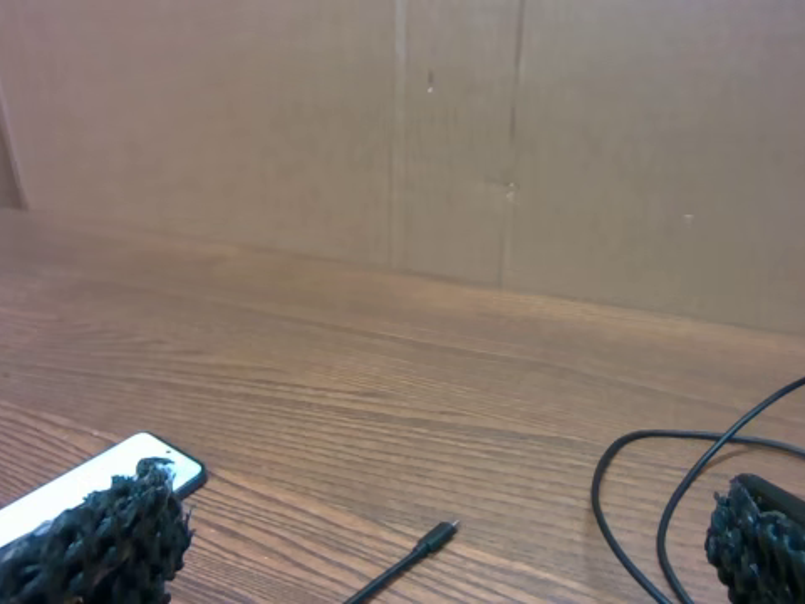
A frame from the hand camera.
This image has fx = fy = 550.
Please estimate how far the phone at pixel x=39, y=505 lies ahead of the gripper tips along its pointing axis.

17.6 centimetres

The phone at pixel x=39, y=505 left of the gripper? Return a boolean.

True

Estimate the vertical offset, in the tool frame, from the end-effector axis to the phone at pixel x=39, y=505.

Down 18.3 centimetres

